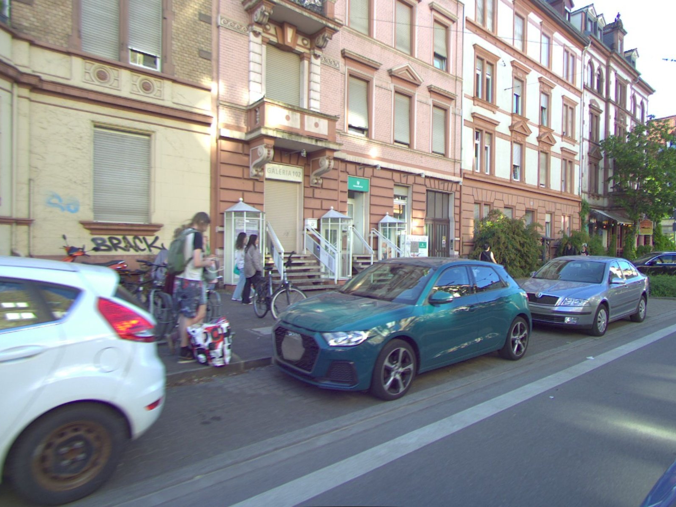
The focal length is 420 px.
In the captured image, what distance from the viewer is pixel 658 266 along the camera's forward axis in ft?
56.5

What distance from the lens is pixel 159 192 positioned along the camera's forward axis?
11.2m

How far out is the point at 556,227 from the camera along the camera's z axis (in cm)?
2588

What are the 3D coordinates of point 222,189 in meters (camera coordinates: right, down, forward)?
(-3.30, -1.79, 12.18)

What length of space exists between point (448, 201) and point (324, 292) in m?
15.6

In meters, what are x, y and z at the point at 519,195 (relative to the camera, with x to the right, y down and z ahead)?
(10.14, -3.11, 22.95)

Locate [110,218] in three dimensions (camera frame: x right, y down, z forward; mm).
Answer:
(-5656, -843, 10685)

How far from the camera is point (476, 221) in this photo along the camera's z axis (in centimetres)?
2078

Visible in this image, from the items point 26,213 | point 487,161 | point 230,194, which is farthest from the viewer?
point 487,161

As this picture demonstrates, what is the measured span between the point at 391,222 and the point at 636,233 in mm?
23336

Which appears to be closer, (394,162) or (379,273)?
(379,273)

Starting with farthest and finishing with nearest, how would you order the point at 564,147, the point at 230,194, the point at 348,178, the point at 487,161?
the point at 564,147 > the point at 487,161 > the point at 348,178 > the point at 230,194

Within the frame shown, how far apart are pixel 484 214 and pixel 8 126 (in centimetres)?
1850

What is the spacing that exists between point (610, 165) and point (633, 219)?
14.5ft

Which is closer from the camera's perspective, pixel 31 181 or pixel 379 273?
pixel 379 273

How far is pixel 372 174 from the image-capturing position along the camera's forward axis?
16016mm

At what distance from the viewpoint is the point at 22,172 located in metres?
9.29

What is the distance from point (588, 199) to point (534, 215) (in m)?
10.6

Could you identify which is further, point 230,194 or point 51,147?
point 230,194

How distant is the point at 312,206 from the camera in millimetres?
14194

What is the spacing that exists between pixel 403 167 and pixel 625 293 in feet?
32.9

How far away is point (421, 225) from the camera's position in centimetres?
1785

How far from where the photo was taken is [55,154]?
9.76 meters
